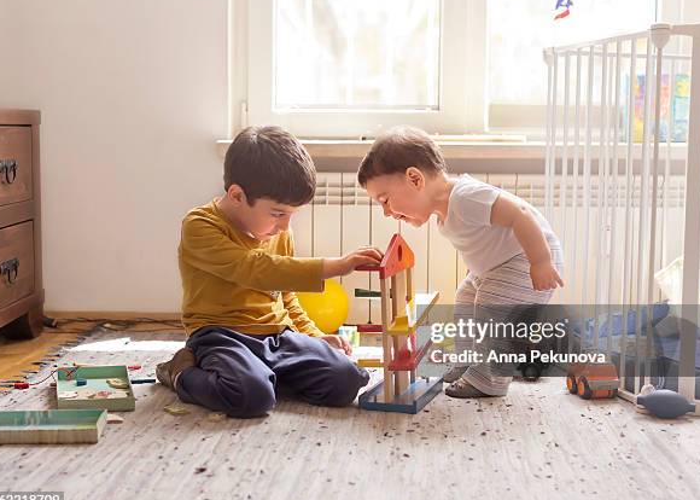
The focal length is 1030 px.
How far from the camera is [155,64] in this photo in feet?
9.68

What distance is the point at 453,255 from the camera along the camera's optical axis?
2955mm

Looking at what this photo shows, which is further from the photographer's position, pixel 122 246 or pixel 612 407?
pixel 122 246

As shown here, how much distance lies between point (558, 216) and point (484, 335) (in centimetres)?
88

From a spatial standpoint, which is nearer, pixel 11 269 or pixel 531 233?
pixel 531 233

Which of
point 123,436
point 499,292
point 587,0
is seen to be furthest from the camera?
point 587,0

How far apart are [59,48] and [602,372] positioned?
1794mm

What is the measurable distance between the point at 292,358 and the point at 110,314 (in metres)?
1.12

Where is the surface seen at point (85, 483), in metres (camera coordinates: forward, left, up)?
(1.54, 0.40, -0.35)

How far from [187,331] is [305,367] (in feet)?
0.91

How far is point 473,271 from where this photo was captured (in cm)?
224

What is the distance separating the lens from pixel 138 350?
2593 millimetres

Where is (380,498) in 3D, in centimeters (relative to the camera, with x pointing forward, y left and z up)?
(150, -4, -36)

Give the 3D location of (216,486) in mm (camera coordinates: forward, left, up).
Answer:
(1544, 200, -353)

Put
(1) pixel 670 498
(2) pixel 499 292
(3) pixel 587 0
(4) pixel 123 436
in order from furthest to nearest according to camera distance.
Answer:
(3) pixel 587 0
(2) pixel 499 292
(4) pixel 123 436
(1) pixel 670 498

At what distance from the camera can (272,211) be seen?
2.08m

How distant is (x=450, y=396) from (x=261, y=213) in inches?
21.2

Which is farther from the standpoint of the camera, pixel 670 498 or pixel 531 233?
pixel 531 233

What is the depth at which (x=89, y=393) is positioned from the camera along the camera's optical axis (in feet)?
6.66

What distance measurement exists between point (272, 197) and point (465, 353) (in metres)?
0.56

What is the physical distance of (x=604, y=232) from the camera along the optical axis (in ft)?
7.70

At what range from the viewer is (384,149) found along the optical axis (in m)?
2.12

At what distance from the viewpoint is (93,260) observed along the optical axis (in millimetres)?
3023
